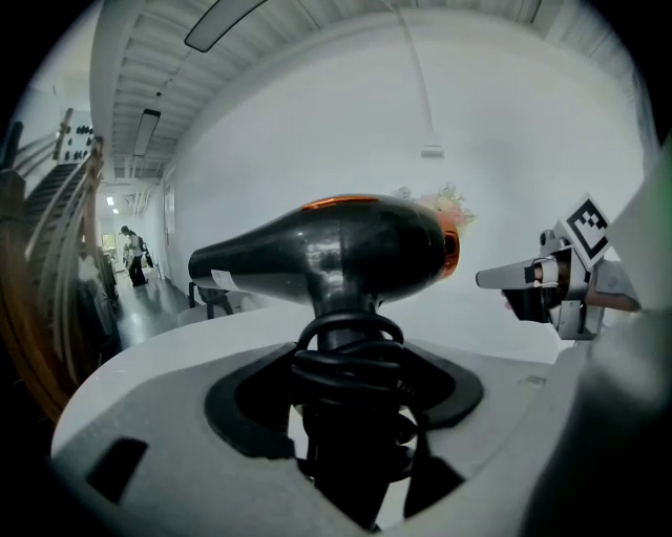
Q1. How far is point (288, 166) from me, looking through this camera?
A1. Approximately 76.0 cm

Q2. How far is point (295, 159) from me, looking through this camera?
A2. Approximately 73.5 cm

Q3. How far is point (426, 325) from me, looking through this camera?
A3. Approximately 37.2 cm

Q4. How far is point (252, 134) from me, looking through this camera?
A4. Approximately 81.8 cm

